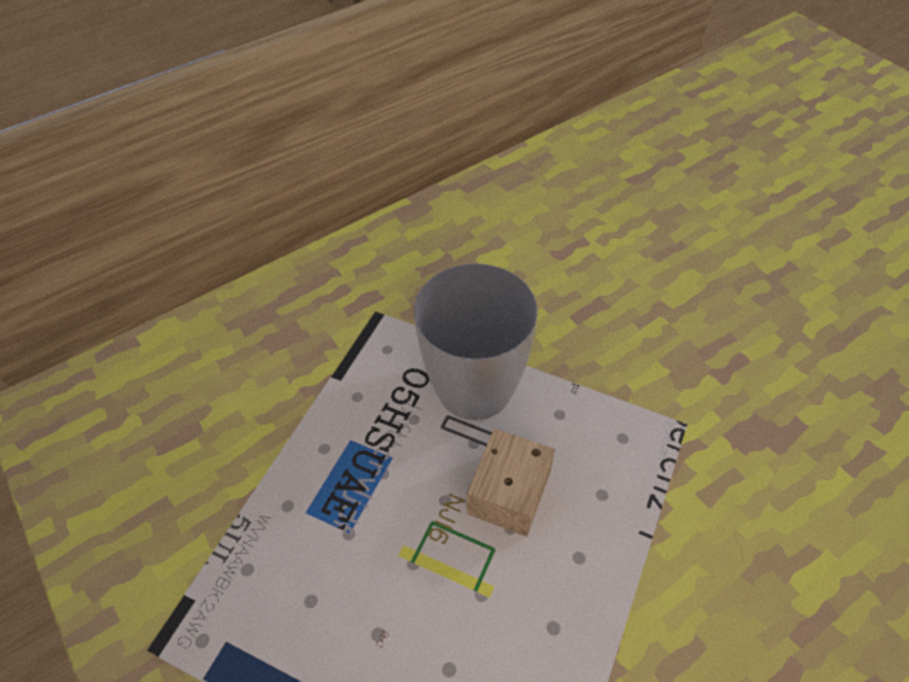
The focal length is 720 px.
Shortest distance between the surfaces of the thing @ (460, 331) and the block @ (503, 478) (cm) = 2.4
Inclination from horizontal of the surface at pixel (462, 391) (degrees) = 83
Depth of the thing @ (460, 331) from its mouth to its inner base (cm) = 10.9
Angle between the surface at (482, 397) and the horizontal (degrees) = 82
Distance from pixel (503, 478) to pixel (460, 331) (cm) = 15.5
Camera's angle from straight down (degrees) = 37
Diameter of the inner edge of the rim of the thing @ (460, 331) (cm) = 9.7
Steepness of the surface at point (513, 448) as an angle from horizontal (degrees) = 0
